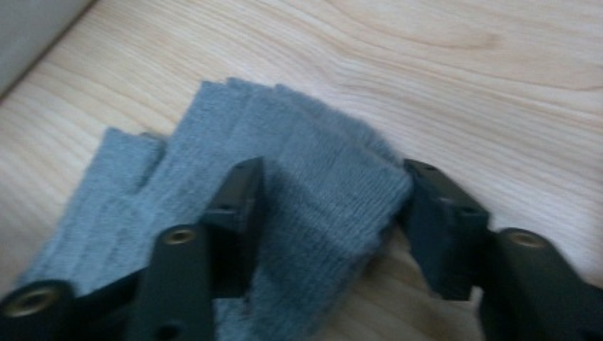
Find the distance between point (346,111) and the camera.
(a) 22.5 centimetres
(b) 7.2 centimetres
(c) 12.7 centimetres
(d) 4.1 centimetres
(c)

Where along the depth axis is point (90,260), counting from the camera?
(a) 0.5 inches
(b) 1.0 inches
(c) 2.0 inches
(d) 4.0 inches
(d)

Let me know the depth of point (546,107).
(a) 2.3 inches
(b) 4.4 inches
(b)

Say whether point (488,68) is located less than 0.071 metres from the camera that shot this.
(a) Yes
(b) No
(b)

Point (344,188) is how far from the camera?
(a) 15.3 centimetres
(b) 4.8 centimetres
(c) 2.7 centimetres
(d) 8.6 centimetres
(d)

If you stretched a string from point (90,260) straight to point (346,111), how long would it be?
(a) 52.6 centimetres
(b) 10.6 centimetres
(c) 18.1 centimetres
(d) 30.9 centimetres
(b)

